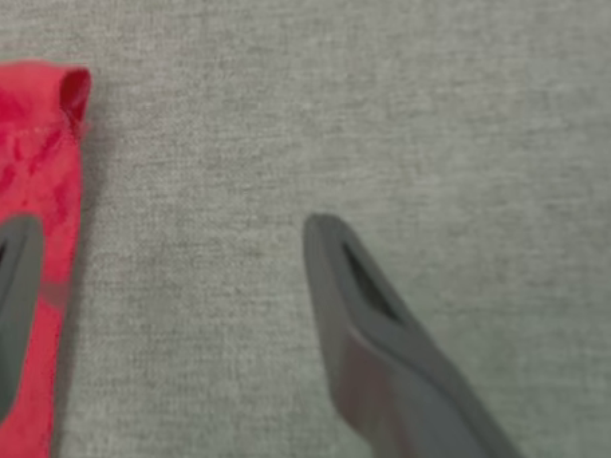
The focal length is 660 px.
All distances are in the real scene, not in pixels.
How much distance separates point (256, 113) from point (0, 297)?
3.18 inches

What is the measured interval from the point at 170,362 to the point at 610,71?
0.361ft

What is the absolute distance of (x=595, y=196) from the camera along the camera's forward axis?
0.466ft

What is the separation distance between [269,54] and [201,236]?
0.046 meters

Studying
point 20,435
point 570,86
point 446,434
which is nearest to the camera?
point 446,434

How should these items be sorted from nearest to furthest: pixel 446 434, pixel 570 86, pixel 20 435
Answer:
pixel 446 434
pixel 20 435
pixel 570 86

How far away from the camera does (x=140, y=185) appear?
14.3 cm

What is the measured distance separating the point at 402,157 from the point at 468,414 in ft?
0.253

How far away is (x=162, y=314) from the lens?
5.34 inches

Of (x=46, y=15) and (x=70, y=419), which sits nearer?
(x=70, y=419)

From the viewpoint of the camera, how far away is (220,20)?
15.5 cm

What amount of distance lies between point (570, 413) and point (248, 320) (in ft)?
0.200

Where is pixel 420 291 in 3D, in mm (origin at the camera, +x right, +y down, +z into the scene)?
(22, 12, 137)

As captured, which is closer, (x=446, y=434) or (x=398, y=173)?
(x=446, y=434)

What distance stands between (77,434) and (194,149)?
0.066 meters

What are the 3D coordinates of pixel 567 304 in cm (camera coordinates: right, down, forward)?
(4.9, 1.4, 13.7)

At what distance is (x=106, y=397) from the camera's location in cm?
13.2

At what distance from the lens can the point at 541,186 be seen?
14.3 centimetres

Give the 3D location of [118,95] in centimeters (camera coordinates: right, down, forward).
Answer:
(-4.4, -3.2, 14.9)

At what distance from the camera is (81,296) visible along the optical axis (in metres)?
0.136

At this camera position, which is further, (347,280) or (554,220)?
(554,220)

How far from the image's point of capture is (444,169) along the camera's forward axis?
0.144 m

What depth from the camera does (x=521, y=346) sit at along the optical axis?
0.443 feet
